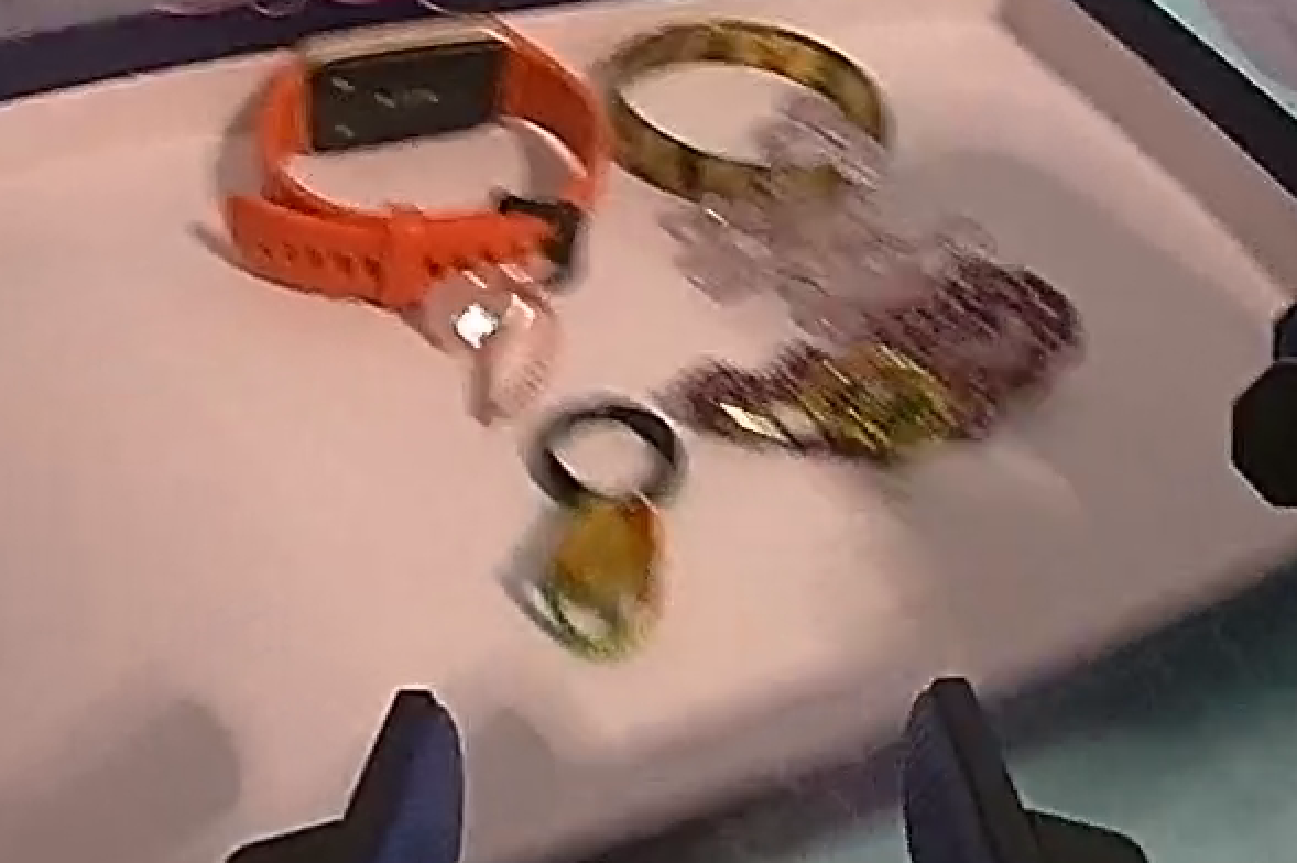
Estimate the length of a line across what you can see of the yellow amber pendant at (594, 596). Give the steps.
True span ~ 2.3 cm
Opposite edges: (592, 657), (598, 498)
Span in pixels = sqrt((598 - 592)**2 + (657 - 498)**2) = 159 px
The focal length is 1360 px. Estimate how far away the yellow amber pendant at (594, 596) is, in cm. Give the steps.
Distance from the camera = focal length * true span / span in pixels = 1360 * 2.3 / 159 = 19.7 cm
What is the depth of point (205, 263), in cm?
23.7
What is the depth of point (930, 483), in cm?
22.2
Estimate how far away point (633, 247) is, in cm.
25.5
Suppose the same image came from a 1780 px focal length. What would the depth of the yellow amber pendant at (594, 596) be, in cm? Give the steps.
Distance from the camera = focal length * true span / span in pixels = 1780 * 2.3 / 159 = 25.7 cm
